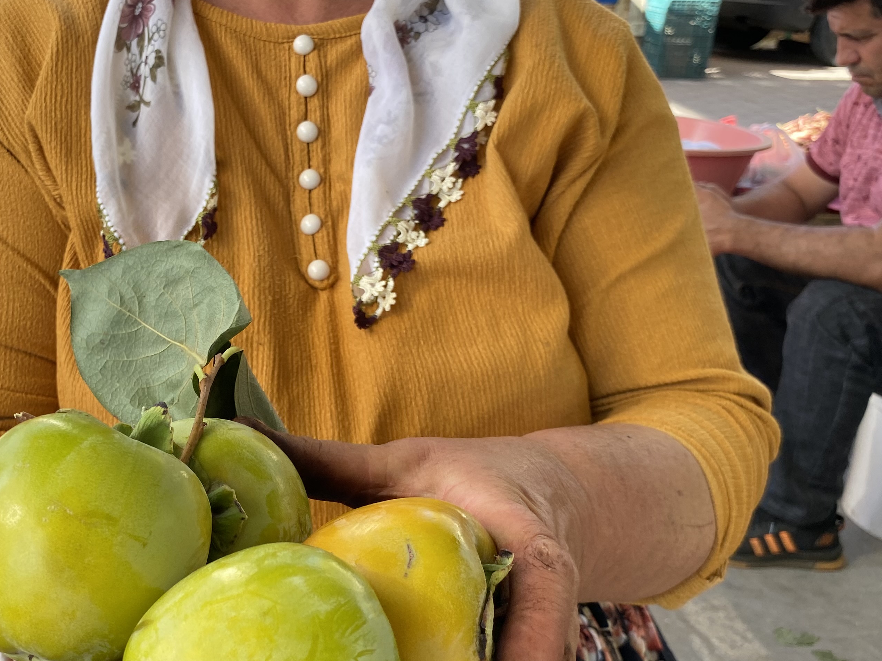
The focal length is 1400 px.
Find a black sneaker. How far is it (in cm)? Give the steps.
Location: (790, 545)
Opposite edges: (740, 545), (840, 545)
Apparent size = 840 - 740 = 100 px
Actual size ≈ 17.0 cm
Distance from the camera = focal length × actual size / apparent size = 1400 × 17.0 / 100 = 238.0 cm
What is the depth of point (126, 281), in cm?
127.1
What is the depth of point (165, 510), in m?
1.163
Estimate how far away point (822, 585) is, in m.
2.331
